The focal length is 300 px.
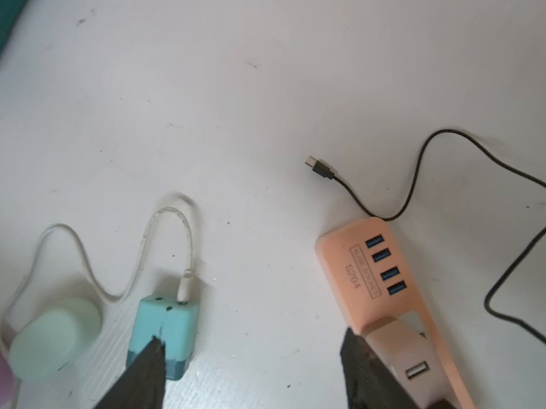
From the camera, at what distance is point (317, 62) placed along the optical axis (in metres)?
0.258

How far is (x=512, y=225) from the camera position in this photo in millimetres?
246

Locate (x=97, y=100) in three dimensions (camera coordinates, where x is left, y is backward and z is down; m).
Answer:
(0.158, -0.249, -0.087)

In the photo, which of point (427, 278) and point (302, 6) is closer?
point (427, 278)

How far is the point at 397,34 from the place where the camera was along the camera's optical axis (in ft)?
0.864

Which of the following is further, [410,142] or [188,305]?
[410,142]

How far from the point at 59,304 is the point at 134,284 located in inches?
2.11

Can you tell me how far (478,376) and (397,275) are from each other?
100 mm

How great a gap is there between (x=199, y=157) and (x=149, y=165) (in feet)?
0.145

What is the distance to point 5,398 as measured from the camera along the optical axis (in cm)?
21.9

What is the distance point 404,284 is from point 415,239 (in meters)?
0.048

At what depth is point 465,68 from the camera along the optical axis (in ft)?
0.857

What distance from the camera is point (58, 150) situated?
243mm

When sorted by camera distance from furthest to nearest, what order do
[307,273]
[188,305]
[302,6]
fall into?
[302,6] → [307,273] → [188,305]

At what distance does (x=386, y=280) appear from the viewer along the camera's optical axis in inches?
8.22

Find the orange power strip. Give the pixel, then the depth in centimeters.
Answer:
[334,250], 20.9 centimeters

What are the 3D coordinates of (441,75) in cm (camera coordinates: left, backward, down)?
(-14.2, -26.0, -10.3)

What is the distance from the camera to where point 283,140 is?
24.9 centimetres
